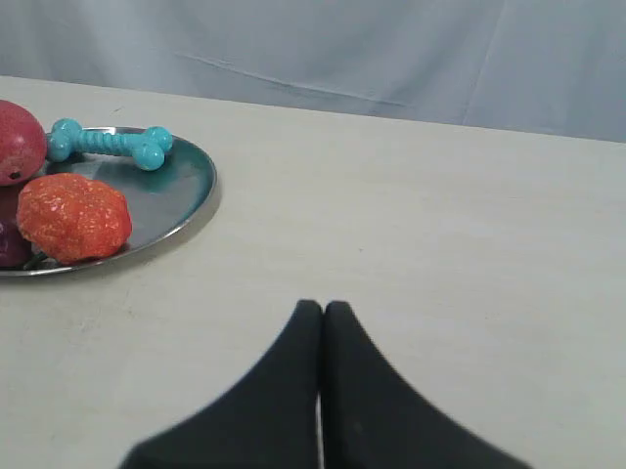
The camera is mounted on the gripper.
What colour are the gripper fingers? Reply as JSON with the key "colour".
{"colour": "black"}

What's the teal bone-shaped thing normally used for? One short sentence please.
It looks like a dog toy, normally used for a dog to chew and play with.

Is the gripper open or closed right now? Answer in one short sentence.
The gripper is closed, with its two fingers together.

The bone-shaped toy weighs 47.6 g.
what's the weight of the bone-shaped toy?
47.6 g

At what distance from the camera does the bone at x=111, y=144 appear?
0.513 meters

How far off is the plate at x=191, y=191 from the bone at x=111, y=144?
0.114 meters

Depth reading at the plate at x=191, y=191?
0.475 meters

Compare the point at x=586, y=425 with the point at x=460, y=441: which one is closer to the camera?
The point at x=460, y=441

